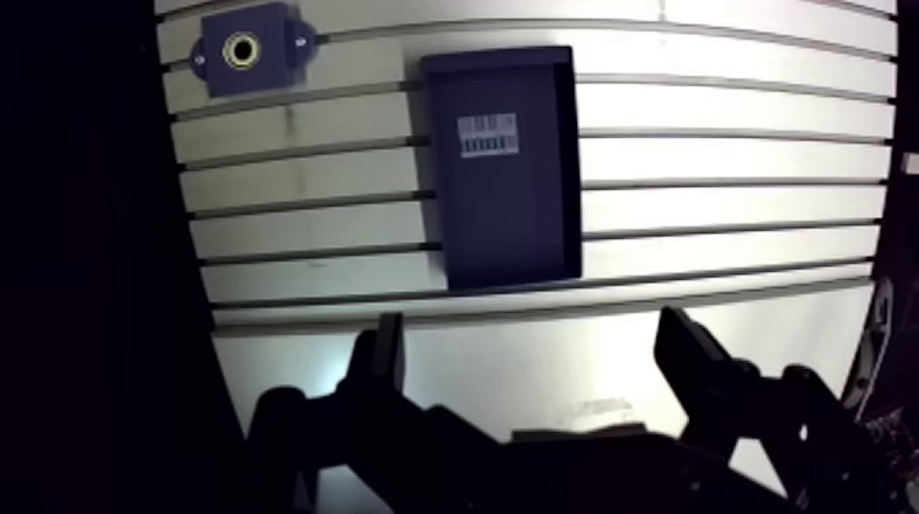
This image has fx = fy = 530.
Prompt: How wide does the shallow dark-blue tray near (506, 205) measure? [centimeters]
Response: roughly 12.6cm

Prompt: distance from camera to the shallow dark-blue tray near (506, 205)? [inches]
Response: I'd say 18.6in.

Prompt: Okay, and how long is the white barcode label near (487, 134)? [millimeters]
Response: About 51mm.

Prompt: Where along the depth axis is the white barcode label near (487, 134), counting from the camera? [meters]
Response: 0.447m from the camera.

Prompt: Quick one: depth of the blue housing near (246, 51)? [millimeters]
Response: Roughly 403mm from the viewpoint.

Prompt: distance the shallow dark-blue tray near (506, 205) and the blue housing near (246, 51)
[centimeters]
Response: About 26.9cm.

